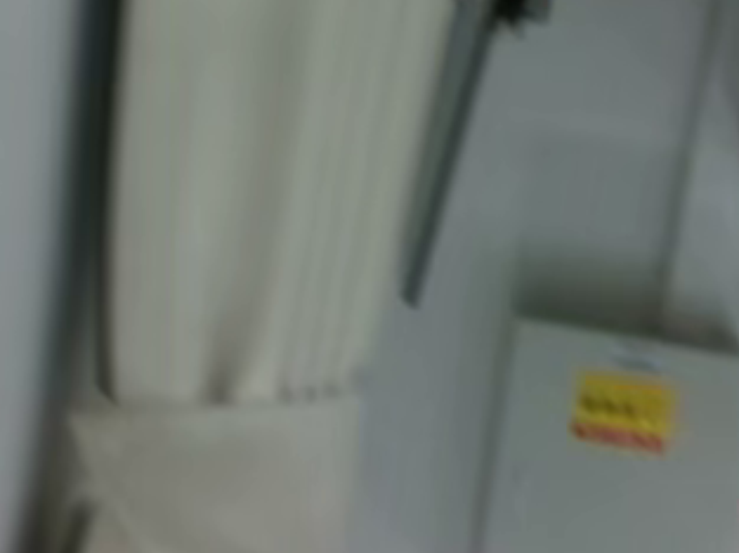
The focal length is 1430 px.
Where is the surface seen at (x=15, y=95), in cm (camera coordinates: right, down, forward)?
(-15.8, -8.1, 63.8)

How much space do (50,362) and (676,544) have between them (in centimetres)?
308.2

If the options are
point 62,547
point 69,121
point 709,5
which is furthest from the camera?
point 709,5

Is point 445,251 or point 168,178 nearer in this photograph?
point 168,178

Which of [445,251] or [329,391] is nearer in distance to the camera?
[329,391]

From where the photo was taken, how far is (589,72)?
3482mm

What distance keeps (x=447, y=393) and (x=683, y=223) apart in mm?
726

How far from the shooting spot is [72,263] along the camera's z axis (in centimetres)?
78.1

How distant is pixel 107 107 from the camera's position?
30.74 inches

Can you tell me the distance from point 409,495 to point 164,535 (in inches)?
116.02

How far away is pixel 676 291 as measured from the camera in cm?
355.0

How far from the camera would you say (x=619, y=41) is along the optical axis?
345.3 centimetres

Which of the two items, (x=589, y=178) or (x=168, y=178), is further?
(x=589, y=178)

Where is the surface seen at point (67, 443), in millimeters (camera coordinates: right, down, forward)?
(-175, 96, 835)

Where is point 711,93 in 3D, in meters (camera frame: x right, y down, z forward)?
(0.824, -0.442, 3.463)

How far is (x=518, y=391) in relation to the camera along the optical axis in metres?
3.637

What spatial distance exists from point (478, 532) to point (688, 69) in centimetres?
128.0

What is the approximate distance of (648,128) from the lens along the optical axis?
3485 mm

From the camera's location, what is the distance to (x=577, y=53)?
136.88 inches

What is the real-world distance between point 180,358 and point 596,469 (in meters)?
2.966

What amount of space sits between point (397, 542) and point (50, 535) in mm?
2969

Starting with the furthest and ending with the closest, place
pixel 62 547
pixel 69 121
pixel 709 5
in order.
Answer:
pixel 709 5 → pixel 62 547 → pixel 69 121

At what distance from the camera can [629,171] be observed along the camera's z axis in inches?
138.32
